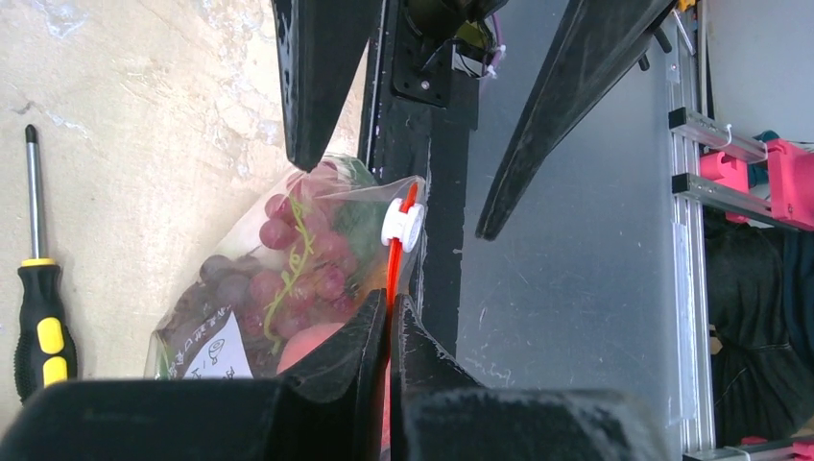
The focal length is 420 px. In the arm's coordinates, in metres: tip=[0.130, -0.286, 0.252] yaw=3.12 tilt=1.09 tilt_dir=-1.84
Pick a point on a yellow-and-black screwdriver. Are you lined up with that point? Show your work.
Yellow-and-black screwdriver: pixel (46, 350)
Going straight down, the gripper lands at: (283, 307)
Error right in the picture: about -0.152 m
Error up in the picture: about -0.030 m
Picture right, in the arm's axes = (cos(yaw), sin(yaw)) = (cos(3.12), sin(3.12)) = (-1.000, 0.022)
Picture up, in the arm's axes = (-sin(yaw), cos(yaw)) = (-0.022, -1.000)
Move = error right * picture right + error up * picture up = -0.152 * (-1.000, 0.022) + (-0.030) * (-0.022, -1.000) = (0.153, 0.027) m
Target = tip + move = (0.130, -0.286) + (0.153, 0.027) = (0.283, -0.259) m
Distance to move = sqrt(0.153^2 + 0.027^2) = 0.155 m
Lined up (within 0.02 m)? 0.155 >= 0.02, so no
